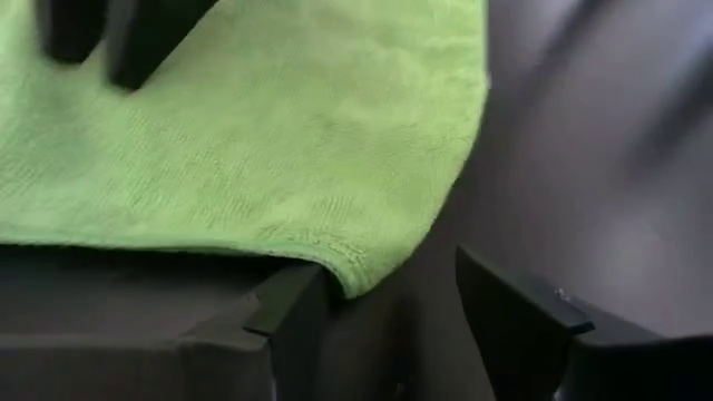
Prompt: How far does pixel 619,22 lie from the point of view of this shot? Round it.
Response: Somewhere near 25 cm.

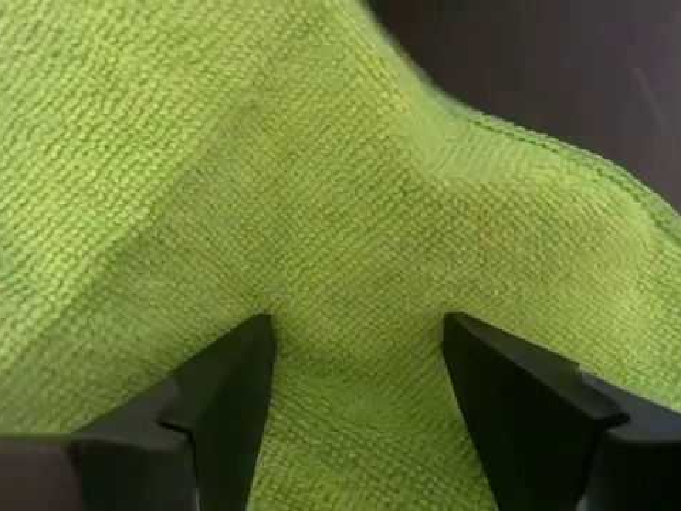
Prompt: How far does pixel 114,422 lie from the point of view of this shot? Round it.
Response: Somewhere near 6 cm.

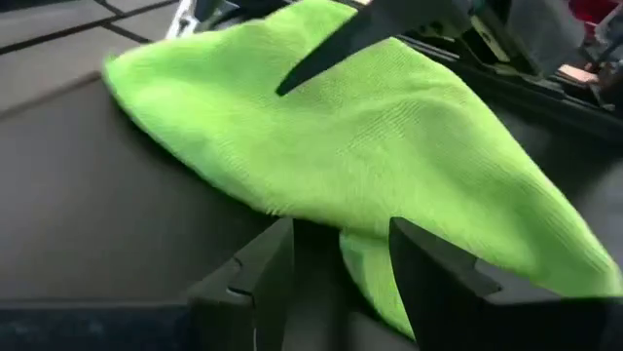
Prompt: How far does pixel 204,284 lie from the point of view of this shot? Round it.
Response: Somewhere near 6 cm.

